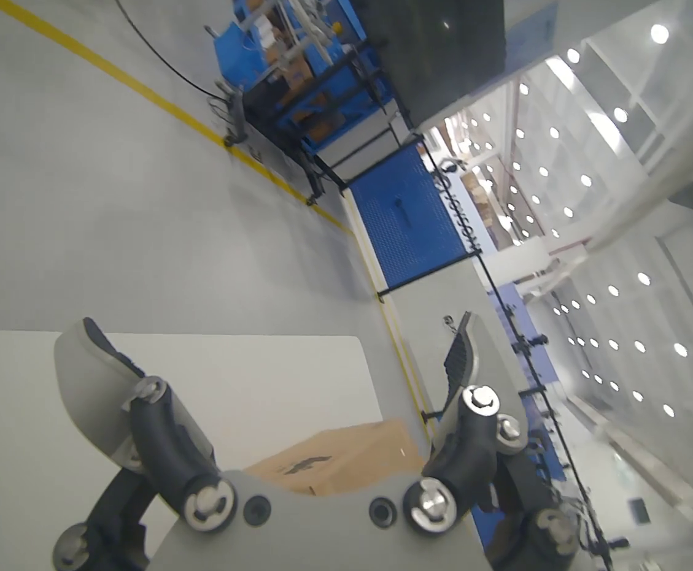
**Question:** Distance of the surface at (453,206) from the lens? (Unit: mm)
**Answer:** 3179 millimetres

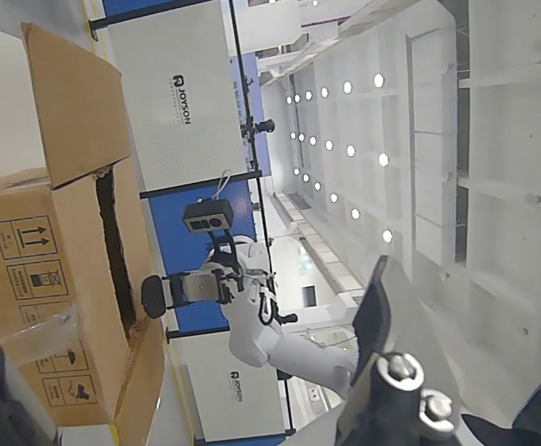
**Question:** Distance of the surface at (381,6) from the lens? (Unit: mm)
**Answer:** 5397 millimetres

